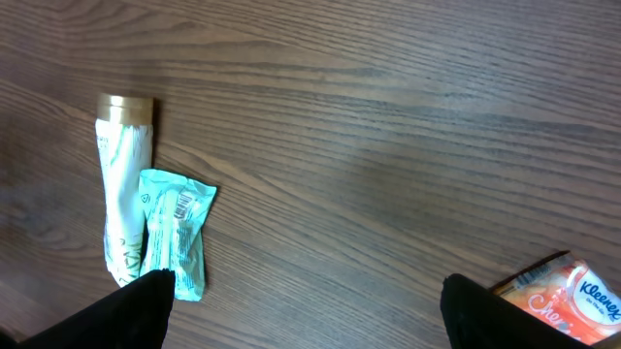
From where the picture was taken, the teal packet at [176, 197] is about 304 mm away.
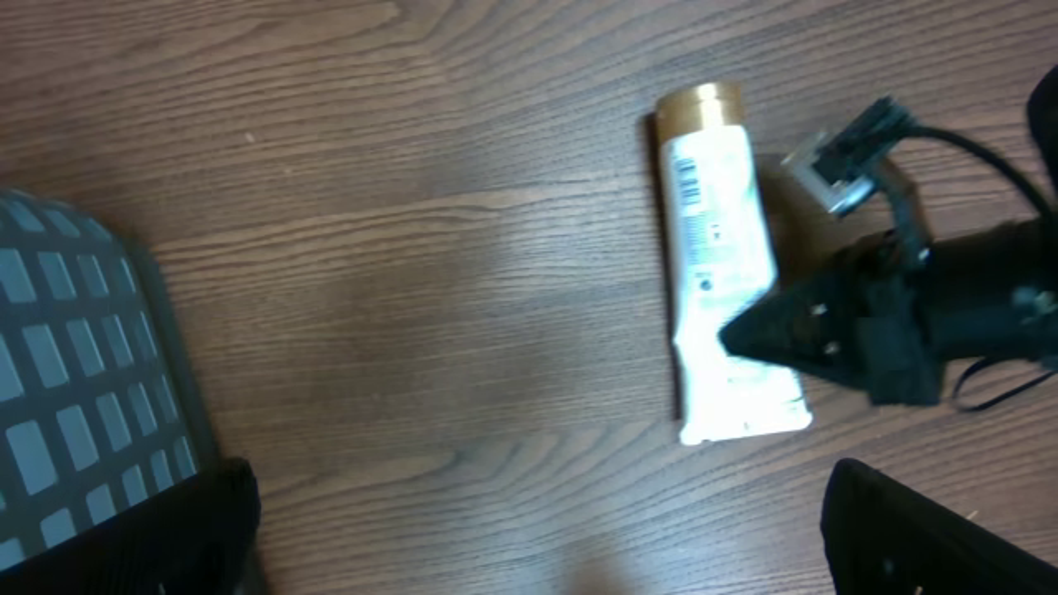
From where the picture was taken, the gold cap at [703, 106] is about 295 mm away.
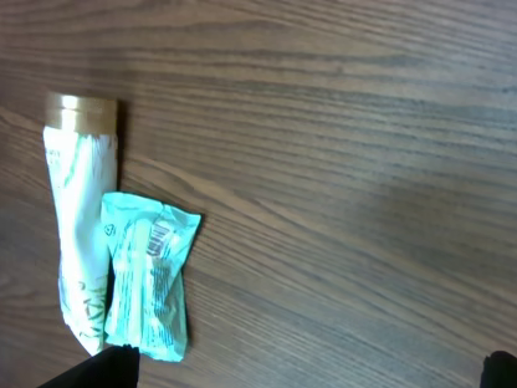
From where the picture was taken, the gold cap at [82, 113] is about 283 mm away.
